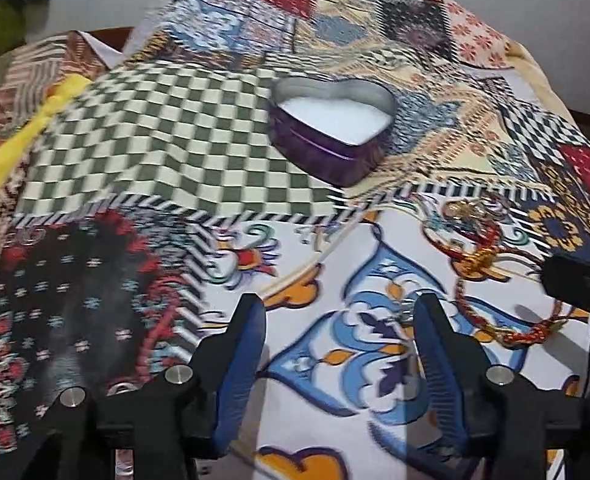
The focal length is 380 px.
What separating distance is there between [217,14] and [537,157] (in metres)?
0.49

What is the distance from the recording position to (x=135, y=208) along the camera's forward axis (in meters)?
0.20

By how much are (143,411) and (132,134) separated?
22.8cm

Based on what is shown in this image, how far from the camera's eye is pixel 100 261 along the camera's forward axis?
18.1 cm

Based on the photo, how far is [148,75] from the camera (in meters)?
0.29

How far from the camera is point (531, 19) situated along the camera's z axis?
125.5cm

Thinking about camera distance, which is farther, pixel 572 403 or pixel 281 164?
pixel 281 164

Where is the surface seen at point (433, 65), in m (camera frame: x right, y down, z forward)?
(0.190, -0.243, 0.457)

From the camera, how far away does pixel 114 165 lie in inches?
9.30

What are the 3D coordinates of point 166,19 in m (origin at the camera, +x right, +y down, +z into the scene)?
(-0.183, -0.290, 0.423)

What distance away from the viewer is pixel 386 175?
0.817 ft

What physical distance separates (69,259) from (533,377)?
233 millimetres

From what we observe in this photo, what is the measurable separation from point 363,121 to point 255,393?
0.21 m

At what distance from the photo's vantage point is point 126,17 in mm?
1246

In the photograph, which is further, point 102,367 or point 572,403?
point 102,367

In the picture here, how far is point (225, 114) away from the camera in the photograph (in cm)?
29.0

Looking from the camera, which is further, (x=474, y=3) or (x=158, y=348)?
(x=474, y=3)

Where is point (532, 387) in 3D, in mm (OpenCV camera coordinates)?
(50, 34, 65)

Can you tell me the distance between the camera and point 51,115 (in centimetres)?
38.6

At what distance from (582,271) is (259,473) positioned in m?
0.14

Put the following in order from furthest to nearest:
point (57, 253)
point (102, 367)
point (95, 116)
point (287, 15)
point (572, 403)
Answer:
1. point (287, 15)
2. point (95, 116)
3. point (57, 253)
4. point (102, 367)
5. point (572, 403)

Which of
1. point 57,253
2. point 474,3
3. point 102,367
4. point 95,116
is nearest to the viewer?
point 102,367

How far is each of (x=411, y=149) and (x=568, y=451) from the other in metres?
0.24
